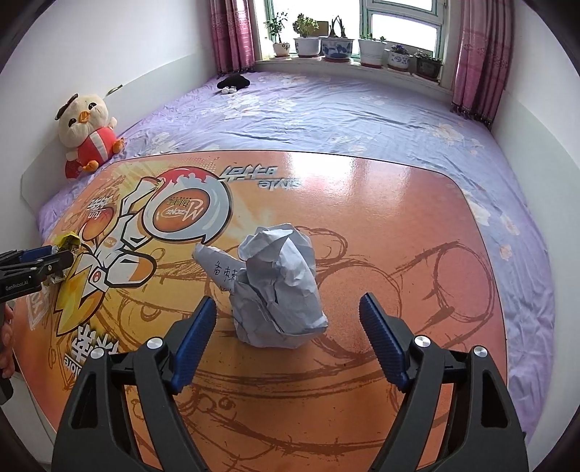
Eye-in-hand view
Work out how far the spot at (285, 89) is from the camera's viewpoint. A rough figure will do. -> ~115 cm
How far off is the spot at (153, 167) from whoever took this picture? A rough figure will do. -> ~26 cm
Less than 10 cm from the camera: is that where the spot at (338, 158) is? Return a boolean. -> False
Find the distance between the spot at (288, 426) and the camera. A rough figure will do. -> ~8 cm
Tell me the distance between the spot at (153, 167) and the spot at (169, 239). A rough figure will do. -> ~16 cm
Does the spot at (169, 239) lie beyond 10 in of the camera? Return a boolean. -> False
